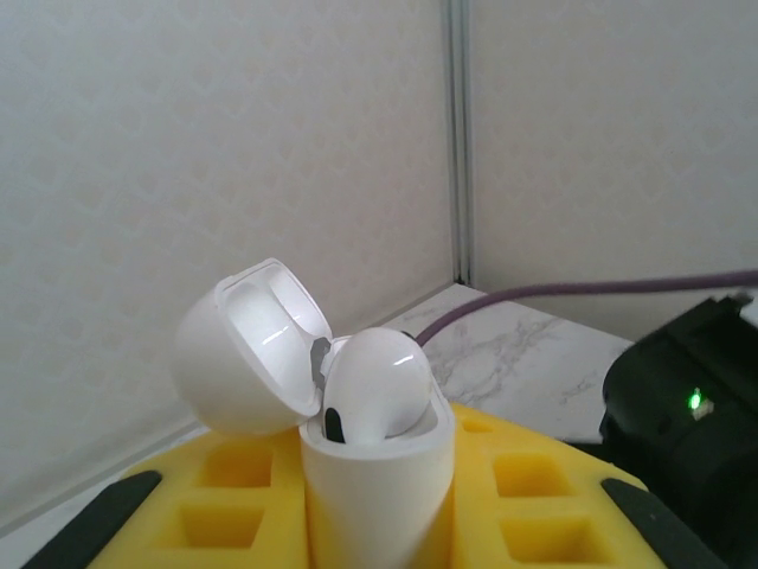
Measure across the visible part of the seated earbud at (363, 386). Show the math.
Actual size ≈ 1.5 cm
Endpoints: (325, 386), (431, 386)
Apparent size = 431 − 325 = 106 px
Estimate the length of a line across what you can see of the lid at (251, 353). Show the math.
Actual size ≈ 2.0 cm
Endpoints: (214, 289), (293, 426)
Apparent size = √((293 − 214)² + (426 − 289)²) = 158 px
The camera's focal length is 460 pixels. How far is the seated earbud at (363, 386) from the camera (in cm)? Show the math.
Distance from the camera = focal length × actual size ÷ apparent size = 460 × 1.5 ÷ 106 = 6.5 cm
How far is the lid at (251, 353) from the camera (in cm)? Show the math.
Distance from the camera = focal length × actual size ÷ apparent size = 460 × 2.0 ÷ 158 = 5.8 cm
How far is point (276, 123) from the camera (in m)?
0.636
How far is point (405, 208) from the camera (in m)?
0.857
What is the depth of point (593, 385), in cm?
63.4
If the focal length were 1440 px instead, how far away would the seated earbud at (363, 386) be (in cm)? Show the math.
Distance from the camera = focal length × actual size ÷ apparent size = 1440 × 1.5 ÷ 106 = 20.4 cm
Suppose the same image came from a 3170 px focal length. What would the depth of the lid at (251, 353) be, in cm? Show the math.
Distance from the camera = focal length × actual size ÷ apparent size = 3170 × 2.0 ÷ 158 = 40.1 cm
